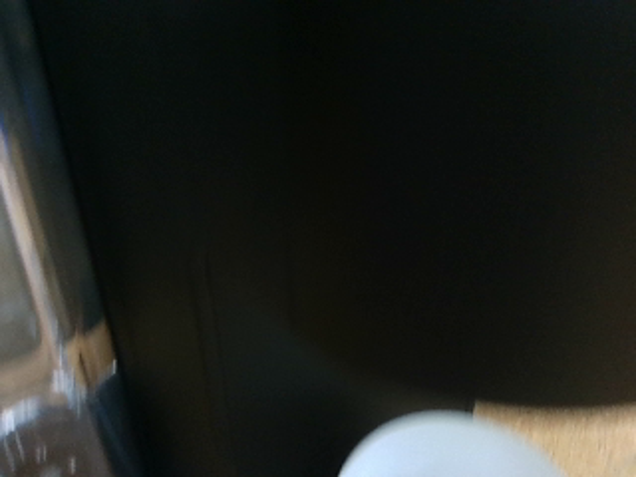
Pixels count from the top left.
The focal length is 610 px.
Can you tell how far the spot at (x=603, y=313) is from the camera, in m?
0.086 meters from the camera.
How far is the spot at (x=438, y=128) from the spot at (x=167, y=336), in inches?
Around 5.2 inches, point to point.
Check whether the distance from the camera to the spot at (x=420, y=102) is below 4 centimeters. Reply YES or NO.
NO
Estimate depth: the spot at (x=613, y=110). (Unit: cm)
About 7.3 centimeters from the camera.
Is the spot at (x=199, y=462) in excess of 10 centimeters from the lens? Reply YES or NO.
YES
